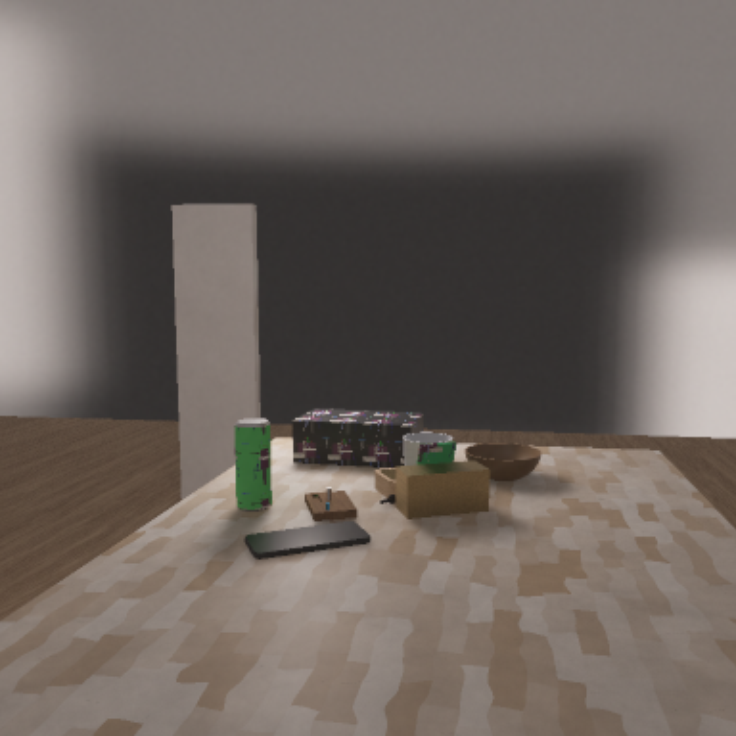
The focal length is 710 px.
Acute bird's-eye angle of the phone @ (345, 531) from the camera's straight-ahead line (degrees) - 70°
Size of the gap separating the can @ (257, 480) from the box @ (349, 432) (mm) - 247 millimeters
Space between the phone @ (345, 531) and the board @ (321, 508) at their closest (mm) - 33 millimeters
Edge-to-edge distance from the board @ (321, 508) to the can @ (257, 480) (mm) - 52 millimeters
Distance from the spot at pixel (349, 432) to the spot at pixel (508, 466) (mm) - 313 millimeters
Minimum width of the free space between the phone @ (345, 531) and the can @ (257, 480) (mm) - 111 millimeters
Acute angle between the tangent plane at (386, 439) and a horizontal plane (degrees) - 90°
